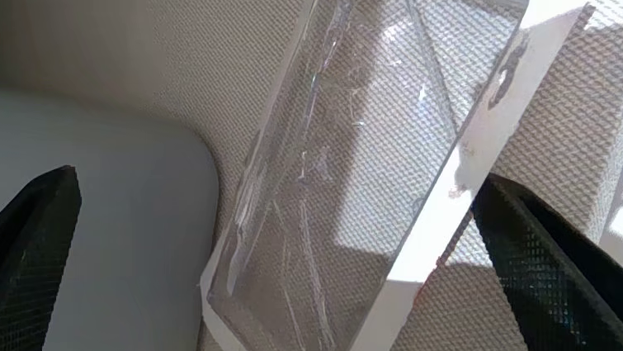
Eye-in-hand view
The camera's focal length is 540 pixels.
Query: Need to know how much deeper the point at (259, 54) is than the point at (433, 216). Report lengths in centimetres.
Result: 6.9 centimeters
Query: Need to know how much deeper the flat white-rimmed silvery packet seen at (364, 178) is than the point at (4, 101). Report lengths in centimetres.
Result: 3.1 centimeters
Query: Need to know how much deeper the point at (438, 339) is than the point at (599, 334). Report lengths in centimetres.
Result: 9.6 centimeters
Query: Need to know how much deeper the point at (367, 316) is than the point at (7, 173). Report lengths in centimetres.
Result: 2.8 centimeters
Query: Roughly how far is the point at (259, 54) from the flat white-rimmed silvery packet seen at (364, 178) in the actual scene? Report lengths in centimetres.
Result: 7.8 centimeters
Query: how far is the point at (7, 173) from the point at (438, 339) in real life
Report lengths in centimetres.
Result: 15.1 centimeters
